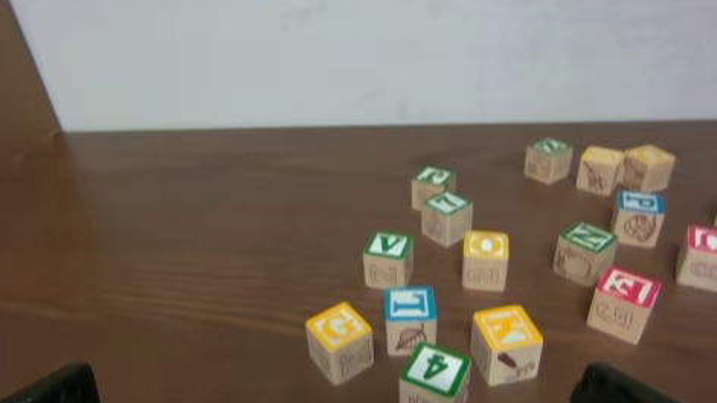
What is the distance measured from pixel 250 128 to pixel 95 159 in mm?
196

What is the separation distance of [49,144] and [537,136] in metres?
0.63

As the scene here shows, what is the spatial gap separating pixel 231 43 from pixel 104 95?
0.20 m

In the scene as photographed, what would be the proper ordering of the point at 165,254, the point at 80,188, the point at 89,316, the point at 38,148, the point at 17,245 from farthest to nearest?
1. the point at 38,148
2. the point at 80,188
3. the point at 17,245
4. the point at 165,254
5. the point at 89,316

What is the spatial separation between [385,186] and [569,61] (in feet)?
0.84

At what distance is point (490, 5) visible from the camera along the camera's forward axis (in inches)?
21.25

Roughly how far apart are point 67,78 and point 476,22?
1.747 ft

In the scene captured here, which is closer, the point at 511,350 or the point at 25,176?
the point at 511,350

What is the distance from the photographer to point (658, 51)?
0.54 m

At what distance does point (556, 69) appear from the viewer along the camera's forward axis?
564mm

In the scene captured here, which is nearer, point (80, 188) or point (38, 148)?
point (80, 188)

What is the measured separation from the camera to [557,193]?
459mm

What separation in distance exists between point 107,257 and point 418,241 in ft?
0.88

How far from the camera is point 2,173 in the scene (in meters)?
0.58

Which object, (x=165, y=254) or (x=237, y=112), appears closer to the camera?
(x=165, y=254)

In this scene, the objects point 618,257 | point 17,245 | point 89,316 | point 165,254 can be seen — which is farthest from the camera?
point 17,245

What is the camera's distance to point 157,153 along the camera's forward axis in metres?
0.60

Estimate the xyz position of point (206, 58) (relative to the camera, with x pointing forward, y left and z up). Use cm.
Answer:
(61.3, 19.0, 17.8)

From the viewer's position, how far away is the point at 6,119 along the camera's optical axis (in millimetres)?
605

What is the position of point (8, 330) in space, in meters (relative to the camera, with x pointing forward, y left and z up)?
(0.347, 0.259, -0.095)

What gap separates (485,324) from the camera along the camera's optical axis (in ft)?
0.94

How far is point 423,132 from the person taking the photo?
0.60 m

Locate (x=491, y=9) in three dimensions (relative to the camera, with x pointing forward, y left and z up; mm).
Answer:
(543, -142, 204)
